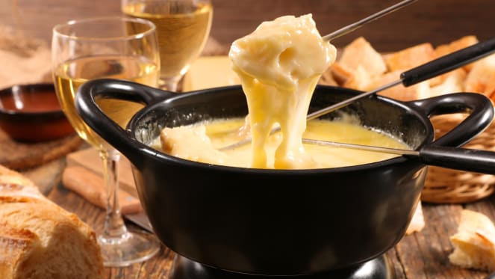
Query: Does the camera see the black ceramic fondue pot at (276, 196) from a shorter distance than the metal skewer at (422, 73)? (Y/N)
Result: Y
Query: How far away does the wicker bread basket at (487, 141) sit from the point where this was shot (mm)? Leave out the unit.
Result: 954
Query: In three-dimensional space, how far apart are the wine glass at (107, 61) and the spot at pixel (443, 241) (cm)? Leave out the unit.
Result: 30.1
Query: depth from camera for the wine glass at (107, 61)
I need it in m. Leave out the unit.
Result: 0.862
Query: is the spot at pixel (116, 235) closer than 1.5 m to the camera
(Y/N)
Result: Y
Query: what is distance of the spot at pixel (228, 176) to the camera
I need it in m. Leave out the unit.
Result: 0.666
